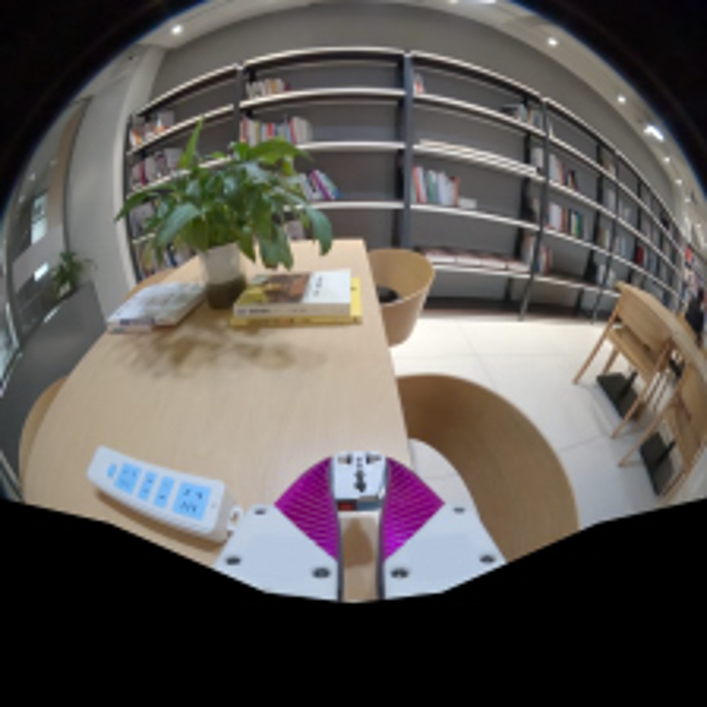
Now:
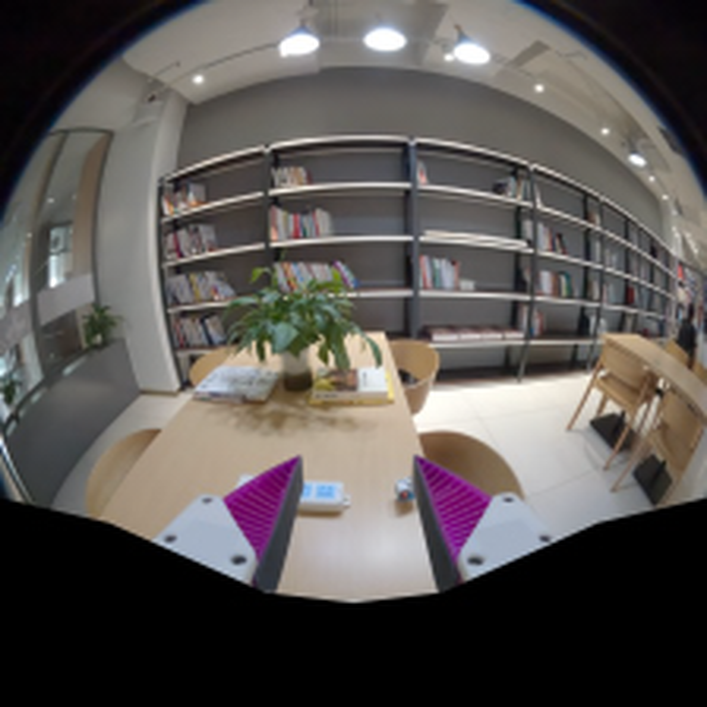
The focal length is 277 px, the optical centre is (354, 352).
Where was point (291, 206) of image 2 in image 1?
[266, 117]
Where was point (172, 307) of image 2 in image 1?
[137, 238]
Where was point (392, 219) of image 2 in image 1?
[383, 129]
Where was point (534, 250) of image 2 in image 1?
[545, 179]
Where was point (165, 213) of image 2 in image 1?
[132, 145]
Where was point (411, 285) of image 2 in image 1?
[402, 197]
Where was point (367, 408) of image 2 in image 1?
[316, 331]
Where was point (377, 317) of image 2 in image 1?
[361, 231]
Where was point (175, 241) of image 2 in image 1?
[140, 170]
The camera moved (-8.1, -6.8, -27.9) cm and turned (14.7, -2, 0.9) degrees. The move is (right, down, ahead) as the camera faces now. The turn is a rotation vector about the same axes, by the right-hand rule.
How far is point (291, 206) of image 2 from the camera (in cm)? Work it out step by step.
Same point in image 1: (266, 117)
Lens distortion: too large to triangulate
Depth by eye ≈ 201.4 cm
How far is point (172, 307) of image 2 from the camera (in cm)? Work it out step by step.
Same point in image 1: (137, 238)
Lens distortion: too large to triangulate
Depth by eye ≈ 204.9 cm
